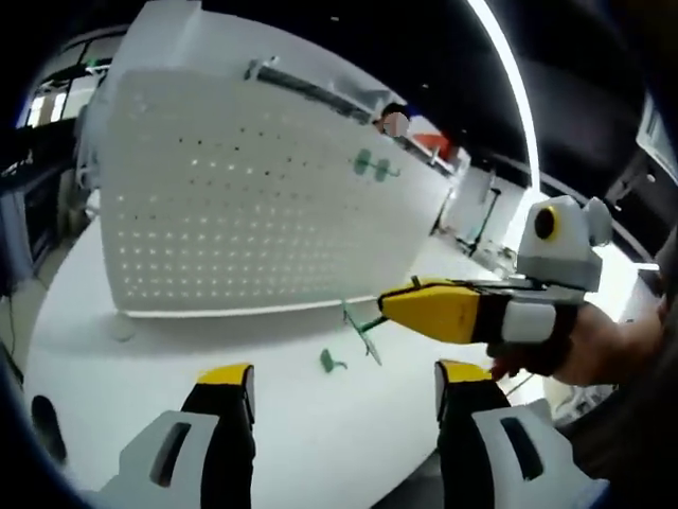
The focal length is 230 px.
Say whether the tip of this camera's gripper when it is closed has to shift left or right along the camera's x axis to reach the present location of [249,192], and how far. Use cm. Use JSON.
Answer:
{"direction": "left", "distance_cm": 12.6}

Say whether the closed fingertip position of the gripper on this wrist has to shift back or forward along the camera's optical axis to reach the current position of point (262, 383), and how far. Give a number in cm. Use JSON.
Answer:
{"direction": "forward", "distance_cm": 15.3}

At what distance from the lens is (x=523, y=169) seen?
3.380 metres

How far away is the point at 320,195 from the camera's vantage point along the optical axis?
1.155 feet

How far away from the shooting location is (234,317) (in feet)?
1.207

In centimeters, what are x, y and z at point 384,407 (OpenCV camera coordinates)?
(6.8, 24.1, 30.5)

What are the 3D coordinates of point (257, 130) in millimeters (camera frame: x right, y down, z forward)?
(-109, -166, 243)

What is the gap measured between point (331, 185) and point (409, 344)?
385mm

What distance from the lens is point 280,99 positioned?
9.13 inches

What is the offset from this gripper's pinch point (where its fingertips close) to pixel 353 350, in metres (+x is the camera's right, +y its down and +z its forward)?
(0.024, 0.125, 0.285)

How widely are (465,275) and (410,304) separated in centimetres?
133.6

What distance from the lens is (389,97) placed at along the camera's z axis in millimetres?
2341

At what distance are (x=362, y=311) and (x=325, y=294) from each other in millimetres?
111

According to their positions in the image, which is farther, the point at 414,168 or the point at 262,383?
the point at 414,168

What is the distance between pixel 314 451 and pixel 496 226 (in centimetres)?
542.3

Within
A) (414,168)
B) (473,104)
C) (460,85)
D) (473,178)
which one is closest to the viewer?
(414,168)

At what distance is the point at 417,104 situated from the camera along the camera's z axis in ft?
10.132

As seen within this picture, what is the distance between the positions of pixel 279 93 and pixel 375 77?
3510 millimetres

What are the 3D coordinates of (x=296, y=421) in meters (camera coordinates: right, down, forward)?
(-0.062, 0.217, 0.241)

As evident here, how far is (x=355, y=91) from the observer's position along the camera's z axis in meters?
2.568

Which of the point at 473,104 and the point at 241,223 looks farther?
the point at 473,104

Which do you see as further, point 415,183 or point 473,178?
point 473,178

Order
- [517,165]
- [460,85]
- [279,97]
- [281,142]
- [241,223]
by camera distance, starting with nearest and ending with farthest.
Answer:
[279,97] < [281,142] < [241,223] < [460,85] < [517,165]

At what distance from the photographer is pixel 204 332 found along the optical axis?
309 millimetres

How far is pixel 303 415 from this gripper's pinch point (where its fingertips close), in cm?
21.6

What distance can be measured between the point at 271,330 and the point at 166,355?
0.197m

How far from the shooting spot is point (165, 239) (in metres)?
0.240
